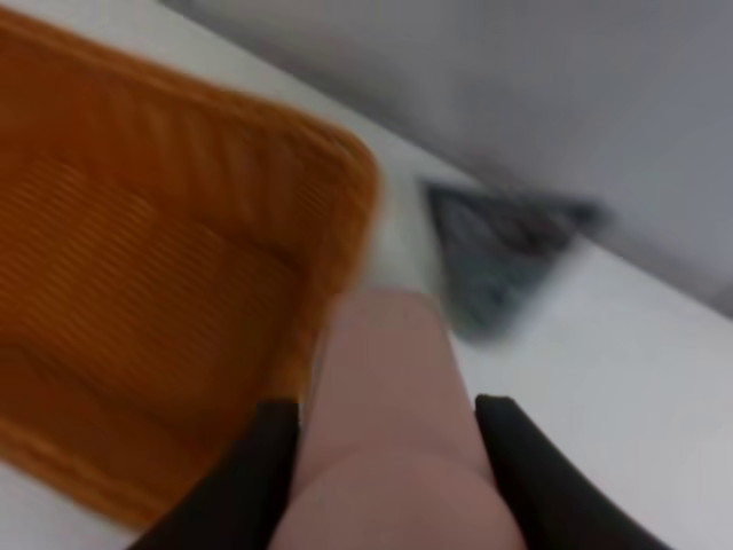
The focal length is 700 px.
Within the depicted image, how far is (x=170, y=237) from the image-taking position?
16.09 inches

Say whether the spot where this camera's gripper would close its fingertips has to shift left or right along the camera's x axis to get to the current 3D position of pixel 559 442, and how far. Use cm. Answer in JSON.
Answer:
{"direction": "right", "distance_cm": 9.7}

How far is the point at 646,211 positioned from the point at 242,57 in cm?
27.6

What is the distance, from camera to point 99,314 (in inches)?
15.31

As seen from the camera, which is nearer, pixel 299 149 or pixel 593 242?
pixel 299 149

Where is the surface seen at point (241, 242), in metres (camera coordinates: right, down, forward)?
(-0.075, -0.020, 0.408)

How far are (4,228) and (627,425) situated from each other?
395mm

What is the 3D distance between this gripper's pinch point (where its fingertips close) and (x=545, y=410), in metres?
0.27

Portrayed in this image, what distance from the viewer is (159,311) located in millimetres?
391

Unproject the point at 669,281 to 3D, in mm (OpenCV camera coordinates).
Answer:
(174, 3, 407)

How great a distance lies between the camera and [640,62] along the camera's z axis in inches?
12.98

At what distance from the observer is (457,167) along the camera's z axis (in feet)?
1.44

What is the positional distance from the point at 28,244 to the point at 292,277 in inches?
6.05

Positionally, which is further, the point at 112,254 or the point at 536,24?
the point at 112,254

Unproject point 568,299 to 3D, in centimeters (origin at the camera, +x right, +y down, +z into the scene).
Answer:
(11.4, 1.4, 40.0)

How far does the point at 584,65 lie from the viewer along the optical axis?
13.70 inches

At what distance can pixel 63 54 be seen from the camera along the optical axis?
346mm

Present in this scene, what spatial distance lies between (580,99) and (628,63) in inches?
1.46

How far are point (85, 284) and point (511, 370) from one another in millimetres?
243

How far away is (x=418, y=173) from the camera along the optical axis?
433mm

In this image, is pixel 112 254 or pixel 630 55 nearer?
pixel 630 55

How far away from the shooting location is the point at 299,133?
1.076 feet

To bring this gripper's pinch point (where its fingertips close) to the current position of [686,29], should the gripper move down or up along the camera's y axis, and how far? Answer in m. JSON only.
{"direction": "up", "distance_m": 0.136}

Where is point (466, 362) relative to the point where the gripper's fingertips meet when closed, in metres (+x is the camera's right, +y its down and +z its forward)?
(0.051, 0.018, 0.264)
